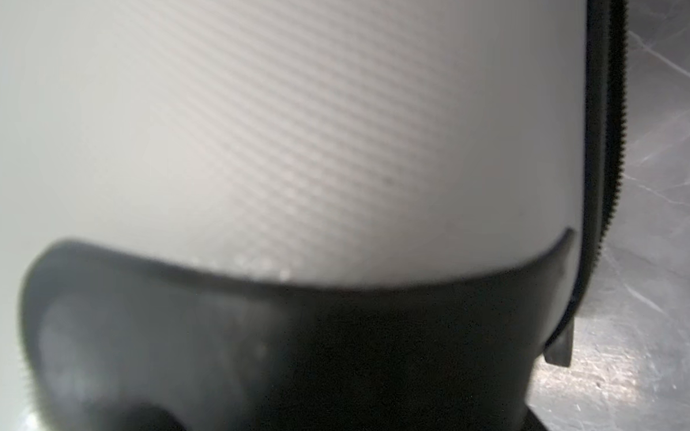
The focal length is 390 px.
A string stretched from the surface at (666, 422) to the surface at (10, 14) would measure thirty centimetres.
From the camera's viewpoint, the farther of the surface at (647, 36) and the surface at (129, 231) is the surface at (647, 36).
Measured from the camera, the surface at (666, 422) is twenty-one centimetres away.
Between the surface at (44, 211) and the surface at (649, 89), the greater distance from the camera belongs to the surface at (649, 89).
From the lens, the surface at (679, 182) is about nineteen centimetres away.
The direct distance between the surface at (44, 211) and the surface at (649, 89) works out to twenty-four centimetres.
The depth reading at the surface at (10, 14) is six centimetres.
